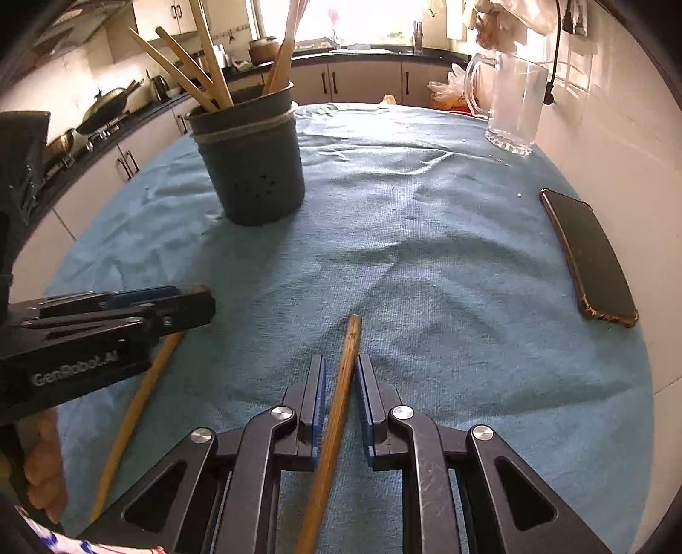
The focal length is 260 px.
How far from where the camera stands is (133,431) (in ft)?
0.36

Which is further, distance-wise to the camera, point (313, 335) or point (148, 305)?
point (313, 335)

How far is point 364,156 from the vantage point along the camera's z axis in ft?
0.84

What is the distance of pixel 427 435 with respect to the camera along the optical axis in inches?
2.68

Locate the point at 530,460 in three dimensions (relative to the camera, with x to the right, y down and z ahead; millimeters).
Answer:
(100, 85, 85)

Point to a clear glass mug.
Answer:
(511, 106)

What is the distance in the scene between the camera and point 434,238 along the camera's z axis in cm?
17.7

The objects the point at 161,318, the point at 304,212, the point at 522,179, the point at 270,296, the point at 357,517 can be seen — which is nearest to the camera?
the point at 357,517

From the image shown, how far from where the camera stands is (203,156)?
15.3cm

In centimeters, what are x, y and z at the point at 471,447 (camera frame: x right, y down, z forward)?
(4.1, 4.6, 6.2)

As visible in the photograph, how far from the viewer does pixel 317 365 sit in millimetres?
111

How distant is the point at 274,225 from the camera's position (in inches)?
7.87

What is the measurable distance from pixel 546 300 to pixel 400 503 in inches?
6.13

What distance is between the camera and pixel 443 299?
14.8 centimetres

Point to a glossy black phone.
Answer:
(592, 255)

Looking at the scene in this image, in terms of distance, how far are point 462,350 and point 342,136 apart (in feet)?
0.97

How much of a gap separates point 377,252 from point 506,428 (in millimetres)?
135

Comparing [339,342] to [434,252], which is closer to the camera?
[339,342]

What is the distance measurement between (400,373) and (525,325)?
0.09 m
